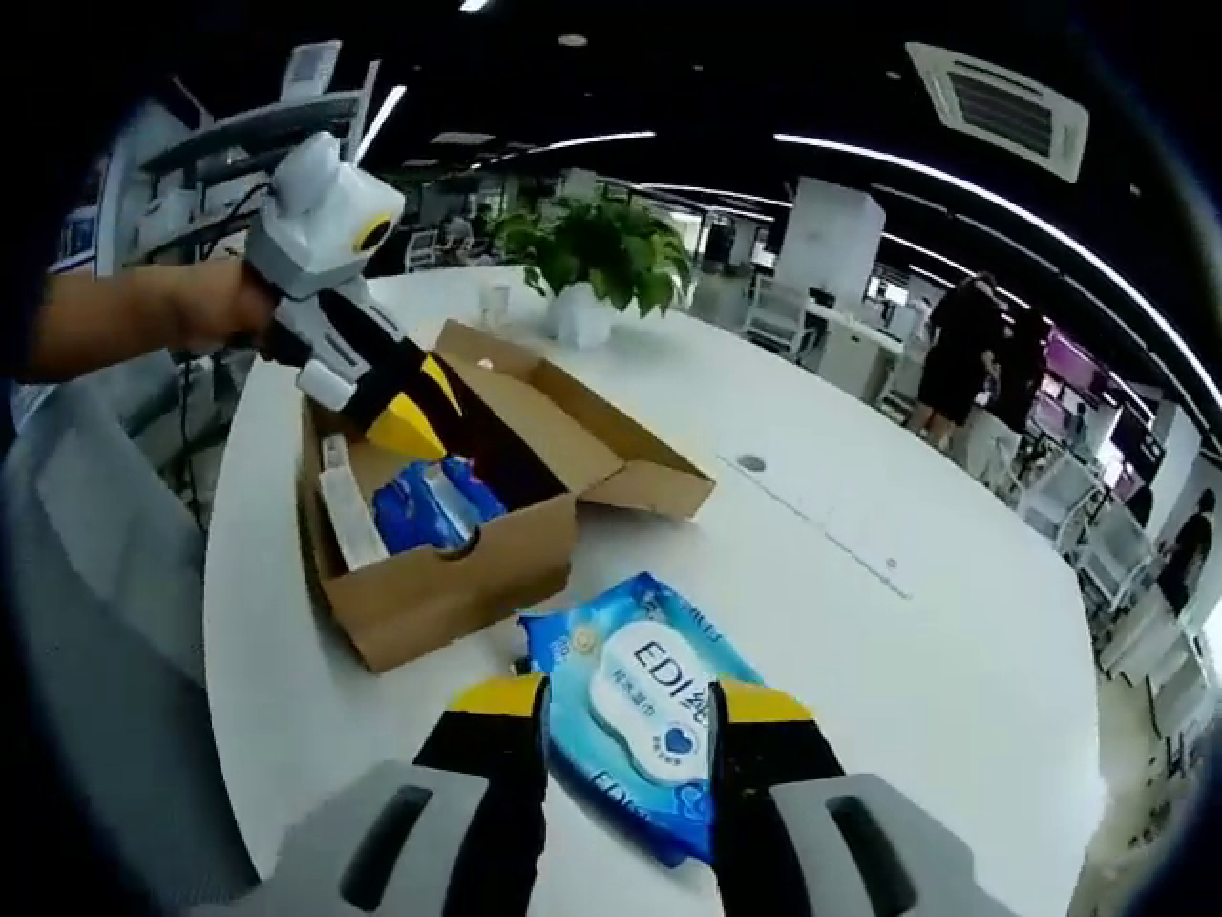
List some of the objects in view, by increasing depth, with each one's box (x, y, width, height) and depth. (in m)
white small box: [319, 464, 71, 107]; 0.203 m
blue plastic package: [519, 573, 241, 292]; 0.213 m
blue plastic package: [372, 457, 134, 97]; 0.264 m
brown cardboard box: [300, 321, 414, 351]; 0.288 m
green potted plant: [496, 199, 195, 149]; 0.598 m
white chair: [874, 348, 50, 76]; 2.491 m
white chair: [741, 277, 74, 84]; 2.916 m
white chair: [405, 229, 32, 44]; 3.816 m

